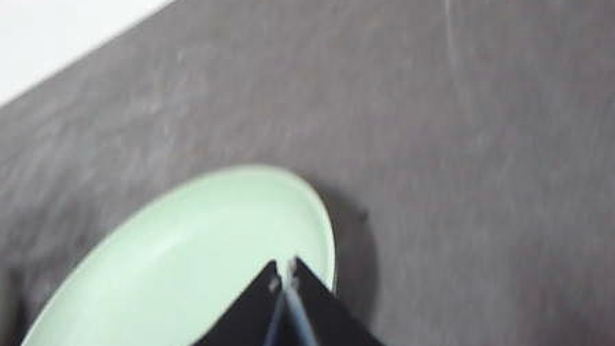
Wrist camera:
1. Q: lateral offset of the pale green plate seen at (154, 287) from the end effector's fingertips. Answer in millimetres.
It comes to 75 millimetres to the left.
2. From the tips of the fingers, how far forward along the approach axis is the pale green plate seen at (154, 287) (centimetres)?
The pale green plate seen at (154, 287): 18.9 centimetres.
